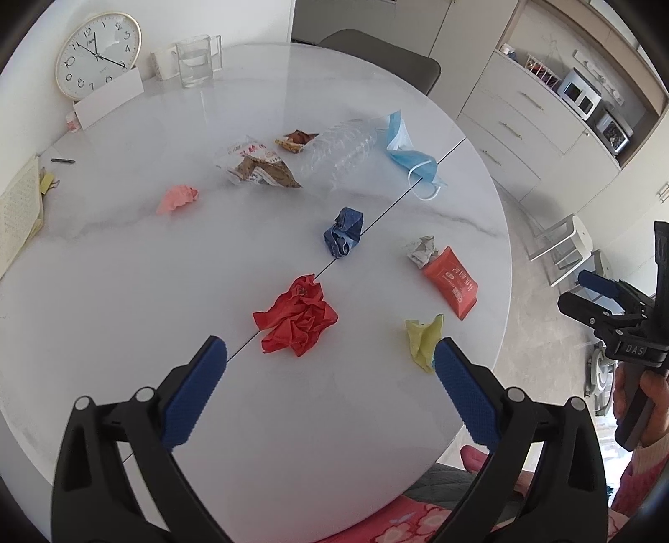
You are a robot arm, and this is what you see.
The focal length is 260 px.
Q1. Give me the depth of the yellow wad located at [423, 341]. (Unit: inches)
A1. 9.7 inches.

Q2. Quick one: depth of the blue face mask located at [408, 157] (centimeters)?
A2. 35.3 centimeters.

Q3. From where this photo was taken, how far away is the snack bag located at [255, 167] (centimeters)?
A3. 27.1 centimeters.

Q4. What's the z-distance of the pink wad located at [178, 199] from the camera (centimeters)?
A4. 27.0 centimeters.

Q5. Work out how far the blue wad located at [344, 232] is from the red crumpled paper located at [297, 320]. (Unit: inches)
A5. 4.9 inches.

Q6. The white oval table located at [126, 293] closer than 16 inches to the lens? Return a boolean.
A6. True

